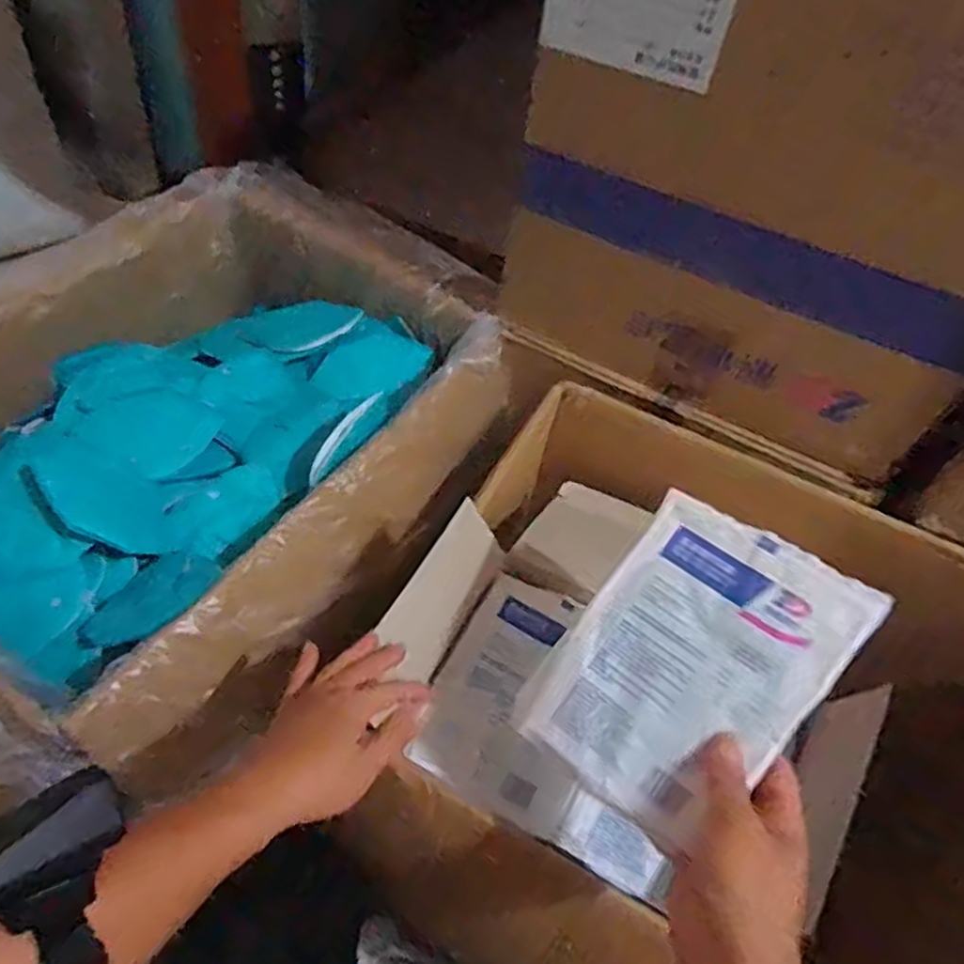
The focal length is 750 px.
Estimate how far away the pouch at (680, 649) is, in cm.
43.8
